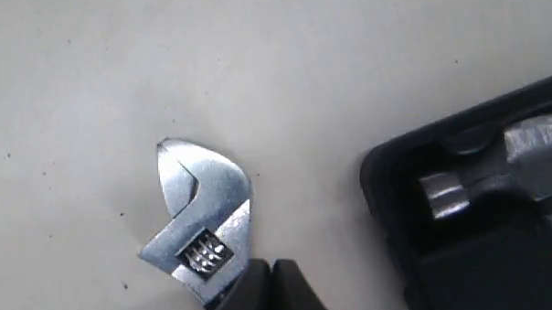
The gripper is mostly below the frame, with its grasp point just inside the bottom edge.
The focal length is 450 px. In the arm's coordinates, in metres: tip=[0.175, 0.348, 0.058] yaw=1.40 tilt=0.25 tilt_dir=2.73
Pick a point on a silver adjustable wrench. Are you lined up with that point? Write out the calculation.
Silver adjustable wrench: pixel (199, 219)
Where the gripper would land: (251, 247)
Error right in the image ≈ -0.020 m
Error up in the image ≈ 0.011 m
Image right, in the arm's axes = (cos(yaw), sin(yaw)) = (cos(1.40), sin(1.40)) = (0.170, 0.985)
Image up, in the arm's axes = (-sin(yaw), cos(yaw)) = (-0.985, 0.170)
Move = error right × image right + error up × image up = -0.020 × (0.170, 0.985) + 0.011 × (-0.985, 0.170) = (-0.014, -0.018) m
Goal = tip + move = (0.175, 0.348) + (-0.014, -0.018) = (0.161, 0.330) m
Length of the move = √((-0.014)² + (-0.018)²) = 0.023 m
Lined up (within 0.02 m)? 0.023 ≥ 0.02, so no
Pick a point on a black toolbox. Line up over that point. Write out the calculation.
Black toolbox: pixel (479, 282)
Where the gripper would land: (251, 247)
Error right in the image ≈ 0.077 m
Error up in the image ≈ -0.004 m
Image right, in the arm's axes = (cos(yaw), sin(yaw)) = (cos(1.40), sin(1.40)) = (0.170, 0.985)
Image up, in the arm's axes = (-sin(yaw), cos(yaw)) = (-0.985, 0.170)
Move = error right × image right + error up × image up = 0.077 × (0.170, 0.985) + (-0.004) × (-0.985, 0.170) = (0.017, 0.075) m
Goal = tip + move = (0.175, 0.348) + (0.017, 0.075) = (0.192, 0.423) m
Length of the move = √(0.017² + 0.075²) = 0.077 m
Lined up to begin with (within 0.02 m)? 0.077 ≥ 0.02, so no
